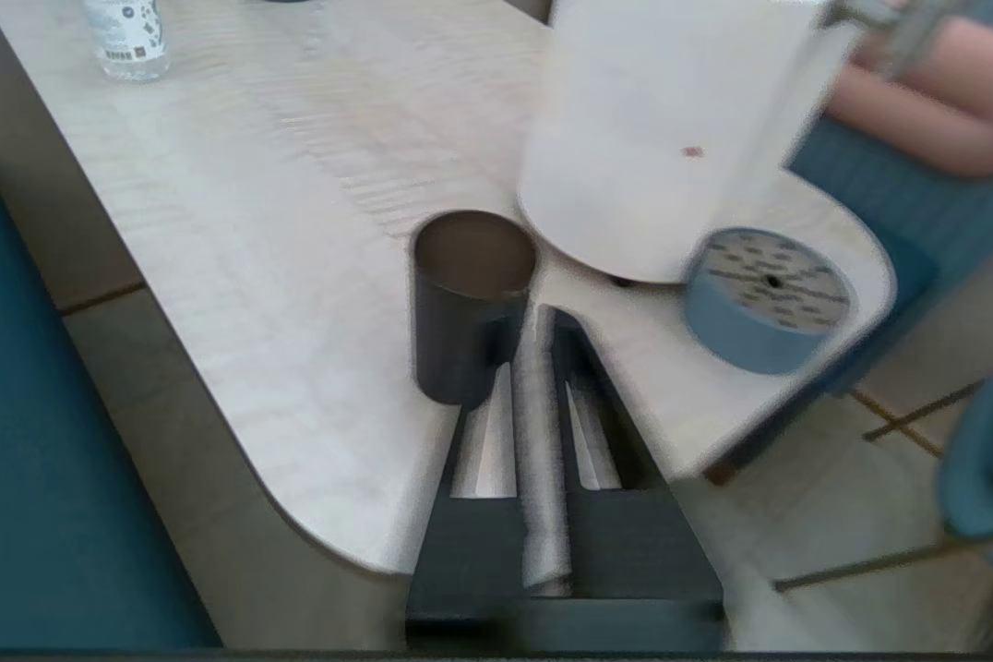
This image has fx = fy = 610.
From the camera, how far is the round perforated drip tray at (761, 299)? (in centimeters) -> 46.0 centimeters
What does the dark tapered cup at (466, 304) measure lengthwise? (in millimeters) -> 128 millimeters
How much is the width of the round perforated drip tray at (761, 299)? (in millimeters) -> 112 millimeters
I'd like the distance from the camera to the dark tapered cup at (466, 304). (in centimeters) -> 33.7 centimeters
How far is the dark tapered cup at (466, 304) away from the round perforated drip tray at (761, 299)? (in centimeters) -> 25.6 centimeters
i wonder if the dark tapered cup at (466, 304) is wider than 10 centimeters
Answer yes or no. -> no
